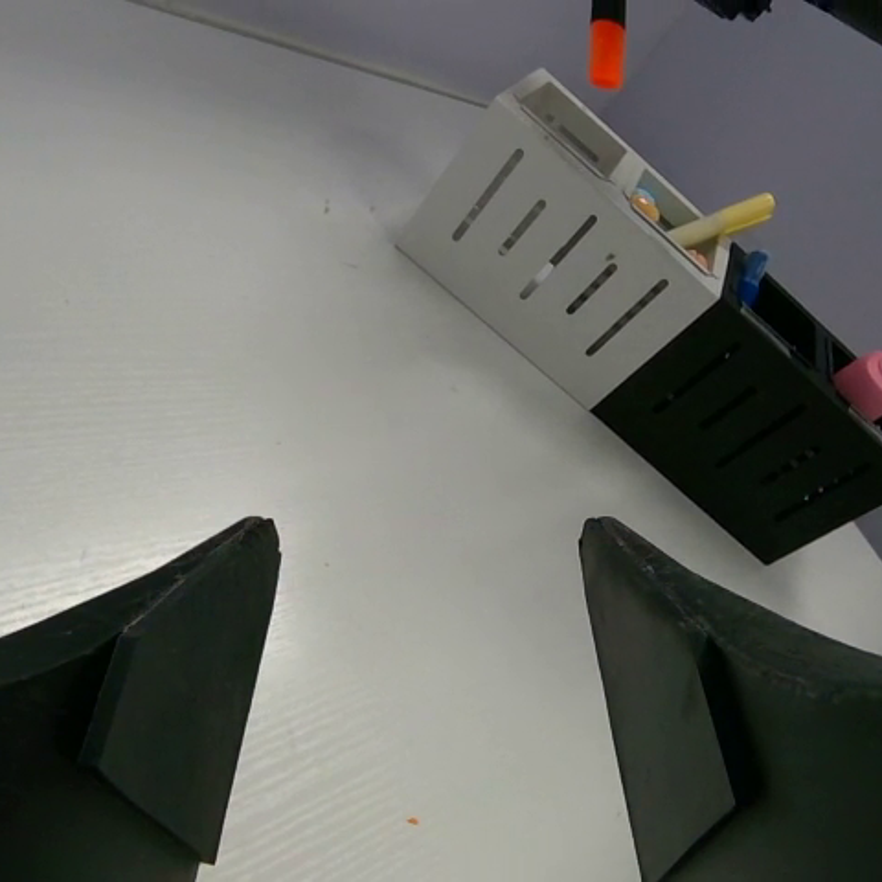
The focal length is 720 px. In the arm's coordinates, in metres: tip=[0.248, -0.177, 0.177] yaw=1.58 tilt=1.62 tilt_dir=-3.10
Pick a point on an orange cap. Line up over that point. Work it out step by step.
Orange cap: at (607, 35)
Going straight down, the gripper lands at: (189, 770)
Error right in the picture ≈ 0.093 m
Error up in the picture ≈ 0.370 m
Picture right, in the arm's axes = (cos(yaw), sin(yaw)) = (cos(1.58), sin(1.58)) = (-0.009, 1.000)
Picture up, in the arm's axes = (-sin(yaw), cos(yaw)) = (-1.000, -0.009)
Move = error right × picture right + error up × picture up = 0.093 × (-0.009, 1.000) + 0.370 × (-1.000, -0.009) = (-0.371, 0.090) m
New position = tip + move = (0.248, -0.177) + (-0.371, 0.090) = (-0.123, -0.087) m
Length of the move = √((-0.371)² + 0.090²) = 0.382 m
Lined up before moving (within 0.02 m)? 0.382 ≥ 0.02, so no
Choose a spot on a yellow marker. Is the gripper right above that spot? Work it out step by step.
Yellow marker: at (750, 212)
Going straight down, the gripper lands at: (189, 770)
Error right in the picture ≈ 0.249 m
Error up in the picture ≈ 0.366 m
Picture right, in the arm's axes = (cos(yaw), sin(yaw)) = (cos(1.58), sin(1.58)) = (-0.009, 1.000)
Picture up, in the arm's axes = (-sin(yaw), cos(yaw)) = (-1.000, -0.009)
Move = error right × picture right + error up × picture up = 0.249 × (-0.009, 1.000) + 0.366 × (-1.000, -0.009) = (-0.368, 0.246) m
New position = tip + move = (0.248, -0.177) + (-0.368, 0.246) = (-0.120, 0.069) m
Length of the move = √((-0.368)² + 0.246²) = 0.443 m
Lined up (within 0.02 m)? 0.443 ≥ 0.02, so no
